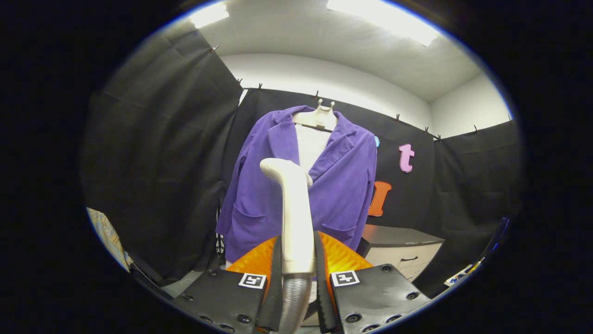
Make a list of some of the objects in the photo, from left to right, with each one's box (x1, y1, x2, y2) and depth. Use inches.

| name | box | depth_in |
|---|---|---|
| purple blazer | [216, 106, 377, 263] | 17.1 |
| black curtain | [223, 89, 434, 229] | 41.4 |
| white garment hanger | [293, 99, 338, 132] | 19.8 |
| white drawer cabinet | [357, 225, 445, 282] | 17.7 |
| orange letter | [368, 181, 392, 217] | 42.8 |

